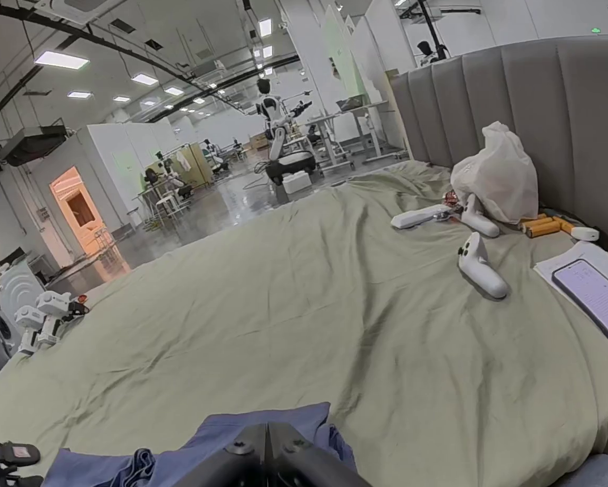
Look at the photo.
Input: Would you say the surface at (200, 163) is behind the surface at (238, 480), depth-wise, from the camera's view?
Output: yep
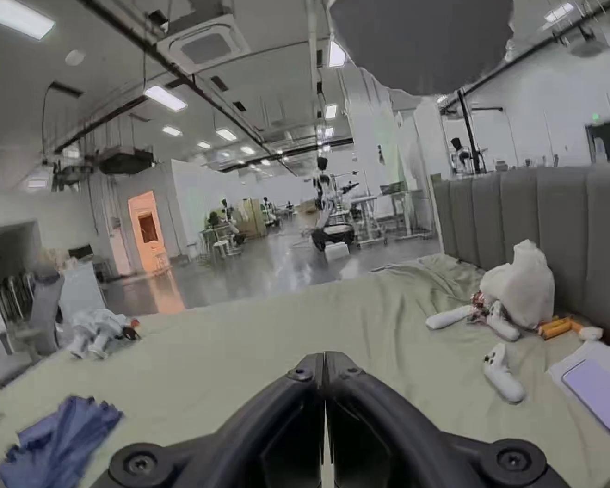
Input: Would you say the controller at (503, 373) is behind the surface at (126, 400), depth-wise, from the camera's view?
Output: nope
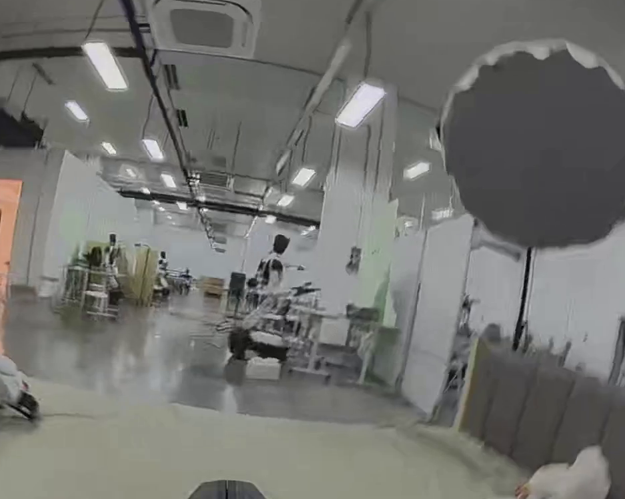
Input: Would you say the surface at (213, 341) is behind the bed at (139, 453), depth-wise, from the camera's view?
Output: yep
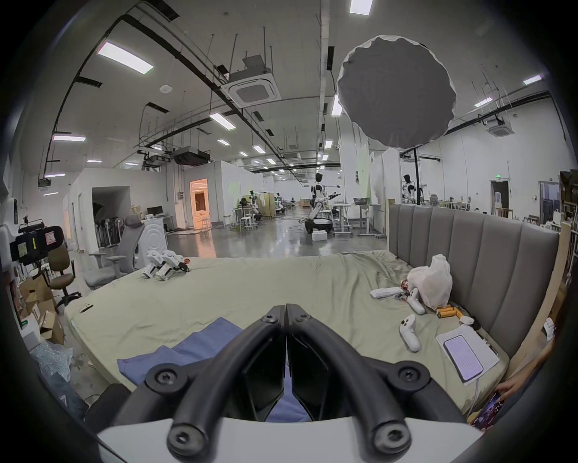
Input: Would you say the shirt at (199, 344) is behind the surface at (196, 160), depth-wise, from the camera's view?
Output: nope
